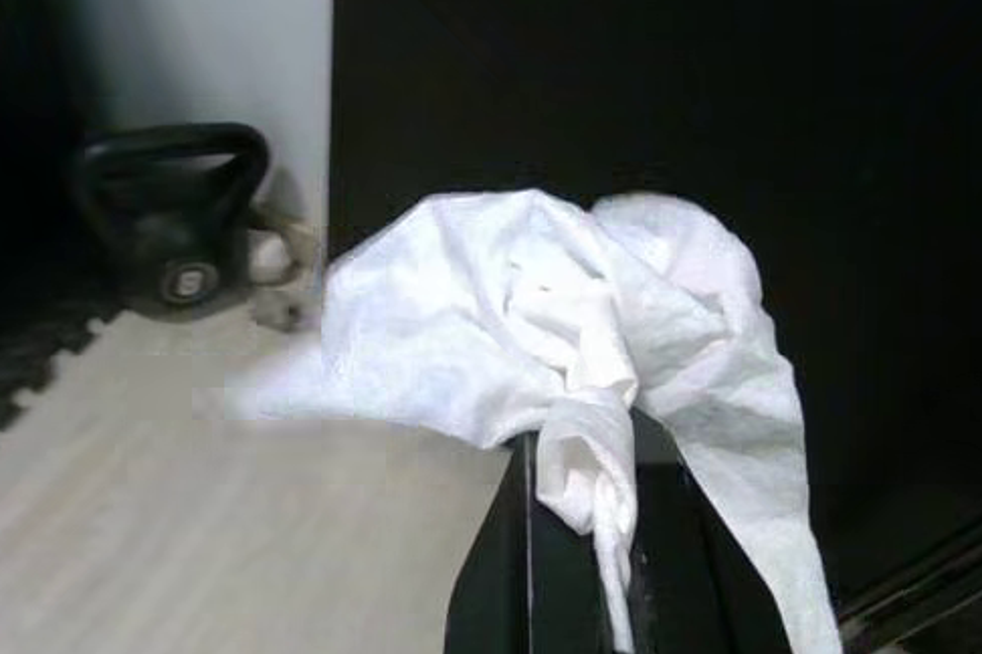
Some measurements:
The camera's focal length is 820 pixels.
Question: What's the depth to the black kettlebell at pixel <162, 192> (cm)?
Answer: 86.9 centimetres

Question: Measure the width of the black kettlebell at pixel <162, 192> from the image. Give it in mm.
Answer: 167 millimetres

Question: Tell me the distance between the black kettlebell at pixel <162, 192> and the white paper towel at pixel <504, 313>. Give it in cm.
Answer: 85.2 centimetres

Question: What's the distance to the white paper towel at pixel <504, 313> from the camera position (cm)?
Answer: 11.2 centimetres

